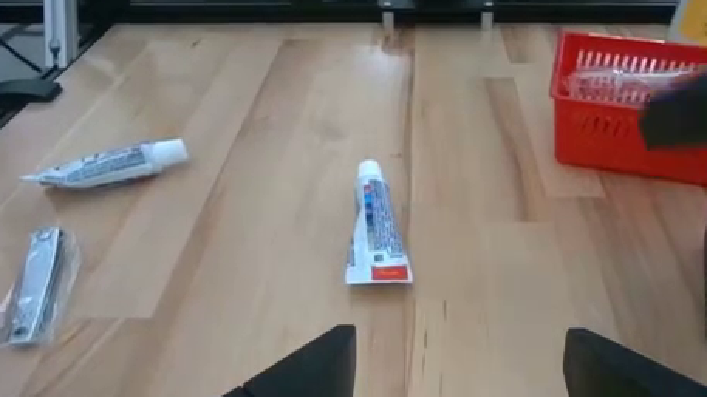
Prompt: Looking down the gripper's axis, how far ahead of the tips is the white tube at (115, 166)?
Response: ~239 mm.

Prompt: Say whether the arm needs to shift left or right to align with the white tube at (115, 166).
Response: Left.

